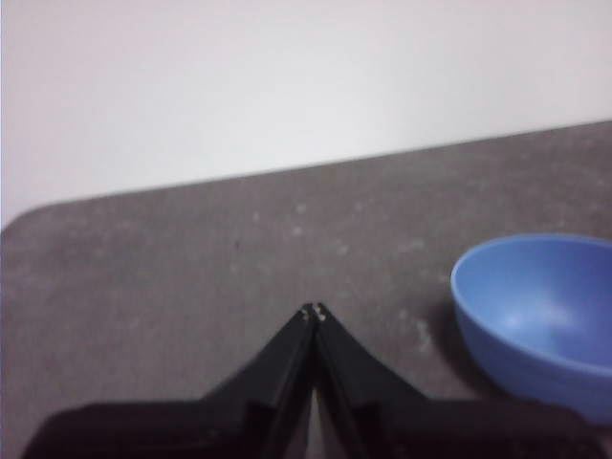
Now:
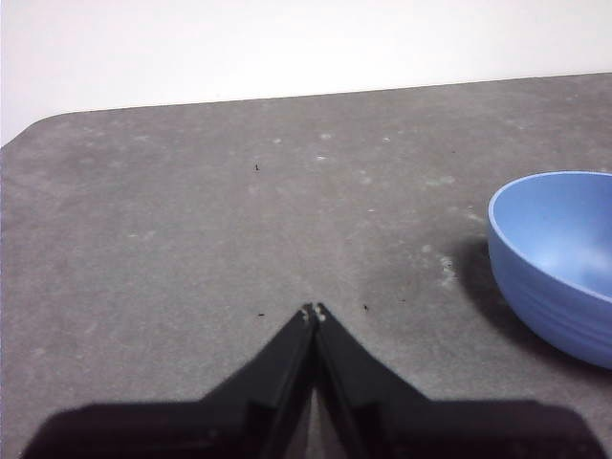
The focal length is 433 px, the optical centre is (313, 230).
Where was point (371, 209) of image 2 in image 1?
[348, 279]
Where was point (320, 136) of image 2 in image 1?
[297, 208]
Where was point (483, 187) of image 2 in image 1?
[451, 249]
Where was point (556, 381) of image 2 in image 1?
hidden
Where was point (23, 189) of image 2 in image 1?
[8, 285]
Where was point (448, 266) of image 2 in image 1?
[424, 330]
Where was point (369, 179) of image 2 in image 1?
[345, 248]
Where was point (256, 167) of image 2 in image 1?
[237, 245]
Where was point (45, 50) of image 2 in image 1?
[29, 146]
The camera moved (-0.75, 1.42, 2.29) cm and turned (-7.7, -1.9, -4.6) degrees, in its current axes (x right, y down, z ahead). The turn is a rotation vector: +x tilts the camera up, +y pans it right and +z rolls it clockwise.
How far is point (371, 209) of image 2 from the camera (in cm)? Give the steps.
In image 1: (348, 279)
Lens distortion: small
Without the rotation = (348, 279) rotated by (7.7, 1.9, 4.6) degrees = (361, 224)
Shift in y = 224 - 209 = 15 px
Pixels from centre = 224 - 230 = -6 px
Depth = (focal length × move down - pixels from centre × move ahead) / shift = (433 × 1.42 - (-6) × 2.29) / 15 = (614.86 - (-13.74)) / 15 = 628.6 / 15 = 41.9 cm
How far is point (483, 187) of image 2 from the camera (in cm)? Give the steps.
In image 1: (451, 249)
Lens distortion: small
Without the rotation = (451, 249) rotated by (7.7, 1.9, 4.6) degrees = (468, 202)
Shift in x = 468 - 483 = -15 px
Pixels from centre = 468 - 313 = 155 px
Depth = (focal length × move right - pixels from centre × move ahead) / shift = (433 × (-0.75) - 155 × 2.29) / (-15) = (-324.75 - 354.95) / (-15) = -679.7 / (-15) = 45.3 cm
